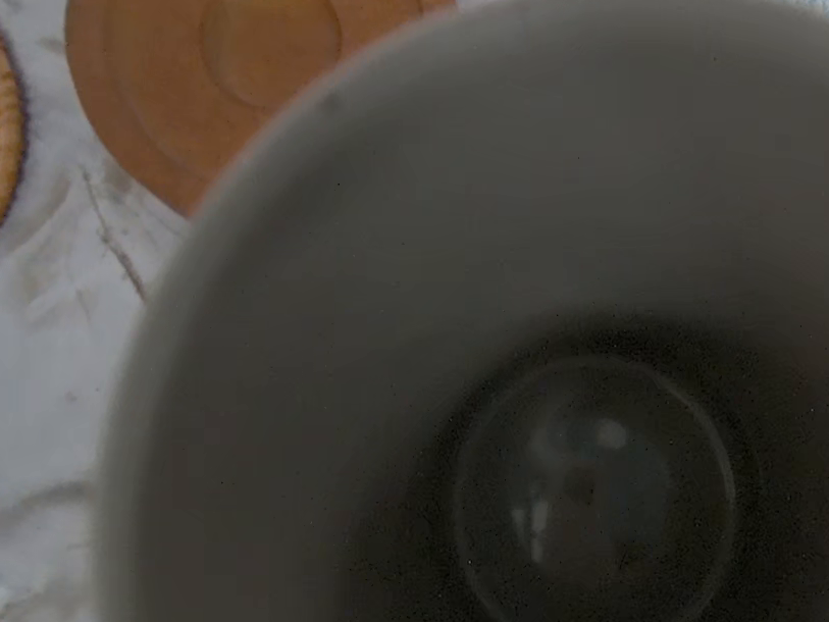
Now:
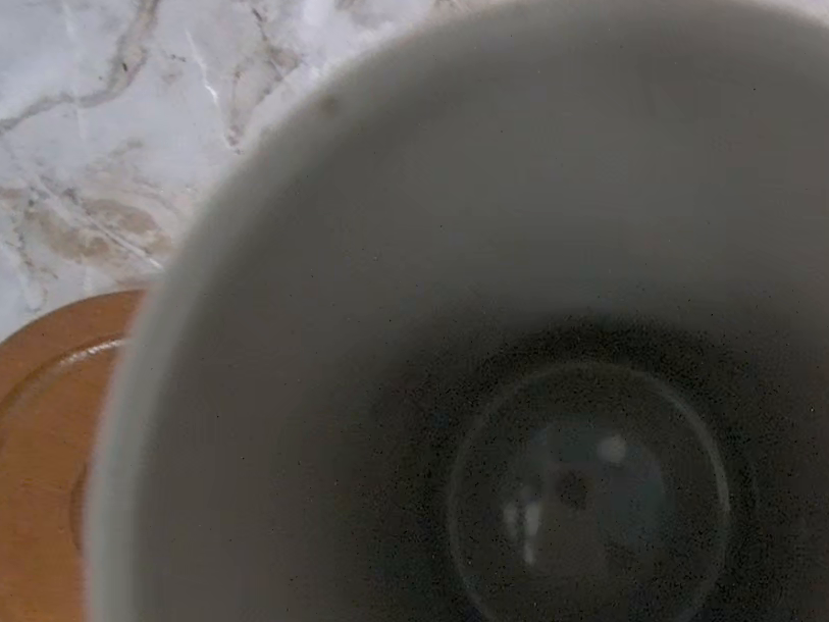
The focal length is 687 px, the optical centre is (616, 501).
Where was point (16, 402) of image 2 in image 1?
out of view
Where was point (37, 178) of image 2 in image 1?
out of view
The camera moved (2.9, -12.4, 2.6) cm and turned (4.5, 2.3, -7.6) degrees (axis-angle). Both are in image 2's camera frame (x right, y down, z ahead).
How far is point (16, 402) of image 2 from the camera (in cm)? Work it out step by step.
Same point in image 1: out of view, so can't triangulate
Depth by eye ≈ 17.7 cm
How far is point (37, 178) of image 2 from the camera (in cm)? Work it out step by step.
Same point in image 1: out of view, so can't triangulate
Depth by eye ≈ 19.4 cm
